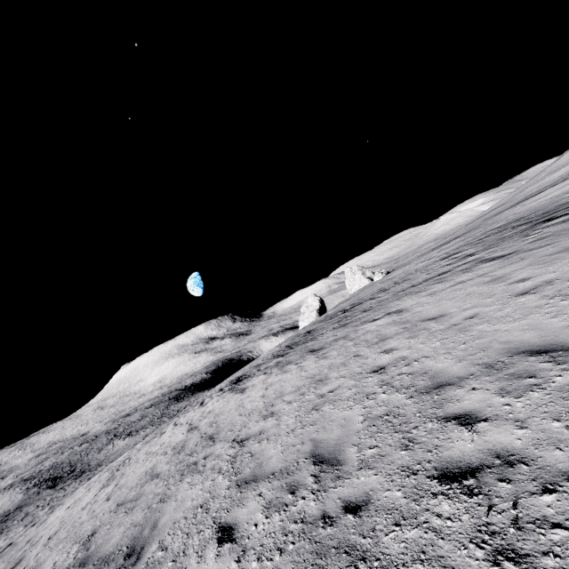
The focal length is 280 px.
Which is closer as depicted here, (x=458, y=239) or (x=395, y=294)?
(x=395, y=294)

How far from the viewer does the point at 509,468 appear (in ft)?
10.2

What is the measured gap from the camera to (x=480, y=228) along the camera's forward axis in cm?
2555

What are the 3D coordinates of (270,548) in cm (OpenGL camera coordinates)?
(-18, -353, -380)

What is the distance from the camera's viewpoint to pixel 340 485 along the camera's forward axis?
423 centimetres

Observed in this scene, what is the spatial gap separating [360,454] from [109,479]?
13546 mm

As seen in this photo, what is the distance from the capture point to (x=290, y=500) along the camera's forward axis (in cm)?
449

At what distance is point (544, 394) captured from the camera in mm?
3859

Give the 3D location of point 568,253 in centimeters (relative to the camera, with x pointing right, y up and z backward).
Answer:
(802, 87, -803)

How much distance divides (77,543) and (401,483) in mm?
8493

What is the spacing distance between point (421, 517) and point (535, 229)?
49.0 feet

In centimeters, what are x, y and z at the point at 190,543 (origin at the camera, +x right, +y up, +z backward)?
(-158, -436, -479)

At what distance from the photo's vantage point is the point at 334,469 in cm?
464

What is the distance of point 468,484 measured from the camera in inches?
126

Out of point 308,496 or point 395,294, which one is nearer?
point 308,496

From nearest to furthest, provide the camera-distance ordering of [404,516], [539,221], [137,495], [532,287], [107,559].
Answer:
[404,516]
[107,559]
[532,287]
[137,495]
[539,221]

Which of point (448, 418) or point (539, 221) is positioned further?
point (539, 221)

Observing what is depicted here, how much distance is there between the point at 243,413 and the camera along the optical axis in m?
10.2

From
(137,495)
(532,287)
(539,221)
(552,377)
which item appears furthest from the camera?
(539,221)

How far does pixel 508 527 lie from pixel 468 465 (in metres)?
0.84

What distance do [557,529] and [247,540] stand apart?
12.3ft

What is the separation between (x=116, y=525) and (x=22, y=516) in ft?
216

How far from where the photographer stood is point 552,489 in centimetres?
271
